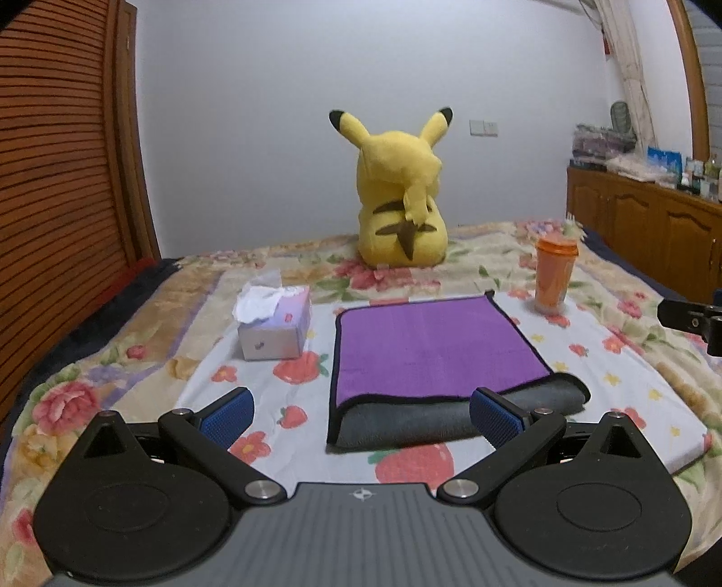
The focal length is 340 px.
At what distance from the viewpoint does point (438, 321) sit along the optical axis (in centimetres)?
54.5

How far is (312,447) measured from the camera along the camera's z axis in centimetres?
32.5

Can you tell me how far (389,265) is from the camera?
2.713ft

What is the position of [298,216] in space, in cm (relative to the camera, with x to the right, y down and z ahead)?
(-35.5, -51.8, 174.5)

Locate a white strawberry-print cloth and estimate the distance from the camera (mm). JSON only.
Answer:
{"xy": [600, 370], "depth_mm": 384}

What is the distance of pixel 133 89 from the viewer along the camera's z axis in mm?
1244

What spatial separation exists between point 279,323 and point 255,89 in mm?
1584

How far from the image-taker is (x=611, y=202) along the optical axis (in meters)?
1.341

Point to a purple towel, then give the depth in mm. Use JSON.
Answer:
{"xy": [433, 348], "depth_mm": 475}

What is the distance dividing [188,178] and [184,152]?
152 mm

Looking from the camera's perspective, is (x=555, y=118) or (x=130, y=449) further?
(x=555, y=118)

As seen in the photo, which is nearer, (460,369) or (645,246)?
(460,369)

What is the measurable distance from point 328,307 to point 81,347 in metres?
0.499

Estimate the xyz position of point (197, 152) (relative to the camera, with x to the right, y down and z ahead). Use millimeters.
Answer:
(-914, -876, 1527)

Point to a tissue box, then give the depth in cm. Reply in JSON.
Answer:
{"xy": [275, 325], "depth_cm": 45.8}

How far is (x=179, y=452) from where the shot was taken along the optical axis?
0.074 meters

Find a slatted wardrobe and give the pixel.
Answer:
(59,172)

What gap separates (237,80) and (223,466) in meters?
1.925

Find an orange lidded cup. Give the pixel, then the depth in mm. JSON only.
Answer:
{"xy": [554, 276], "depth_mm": 511}

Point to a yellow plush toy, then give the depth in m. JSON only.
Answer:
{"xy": [400, 199], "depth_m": 0.784}

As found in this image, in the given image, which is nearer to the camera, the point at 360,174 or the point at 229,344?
the point at 229,344

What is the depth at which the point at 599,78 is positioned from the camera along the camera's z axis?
136.3 centimetres

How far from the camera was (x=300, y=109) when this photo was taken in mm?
1488
